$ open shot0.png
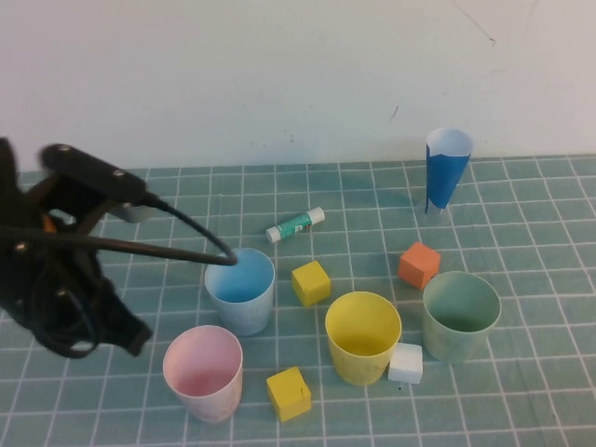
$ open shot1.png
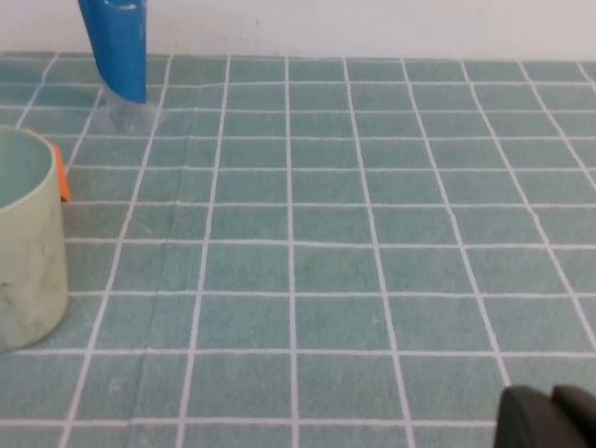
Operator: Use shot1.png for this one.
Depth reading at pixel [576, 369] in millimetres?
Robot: 321 mm
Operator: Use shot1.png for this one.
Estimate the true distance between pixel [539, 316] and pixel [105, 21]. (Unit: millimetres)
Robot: 312 mm
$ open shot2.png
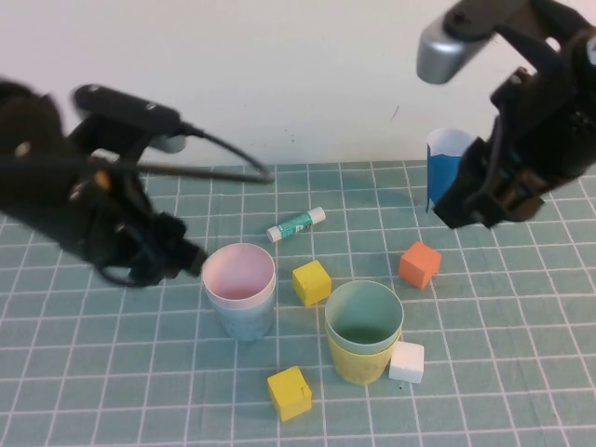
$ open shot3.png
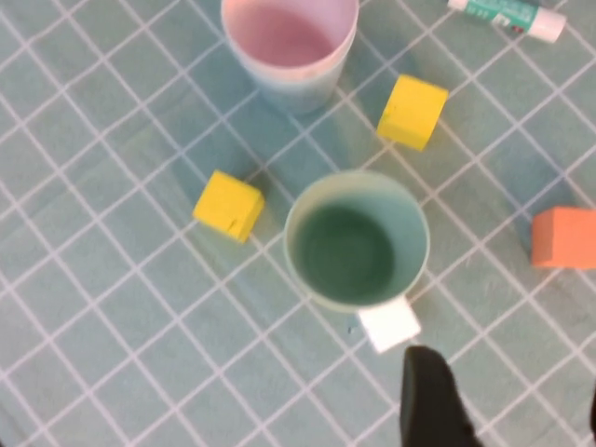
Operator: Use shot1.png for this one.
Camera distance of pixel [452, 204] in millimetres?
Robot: 422 mm
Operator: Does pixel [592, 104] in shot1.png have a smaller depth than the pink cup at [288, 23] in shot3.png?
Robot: no
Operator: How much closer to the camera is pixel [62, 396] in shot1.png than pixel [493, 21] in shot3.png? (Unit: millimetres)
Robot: 130 mm
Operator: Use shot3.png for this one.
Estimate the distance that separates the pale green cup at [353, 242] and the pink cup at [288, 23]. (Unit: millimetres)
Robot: 169 mm
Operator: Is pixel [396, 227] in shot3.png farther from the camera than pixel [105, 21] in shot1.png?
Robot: no
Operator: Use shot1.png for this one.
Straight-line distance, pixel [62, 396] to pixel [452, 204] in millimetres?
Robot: 254 mm
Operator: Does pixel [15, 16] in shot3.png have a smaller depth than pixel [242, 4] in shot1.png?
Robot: yes
